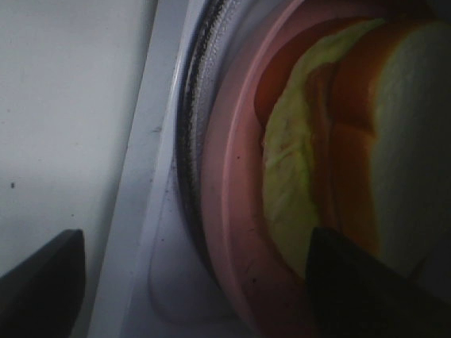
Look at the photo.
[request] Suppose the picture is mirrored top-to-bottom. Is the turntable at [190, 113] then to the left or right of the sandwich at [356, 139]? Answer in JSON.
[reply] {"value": "left"}
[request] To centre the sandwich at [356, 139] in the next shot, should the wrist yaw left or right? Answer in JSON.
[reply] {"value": "right"}
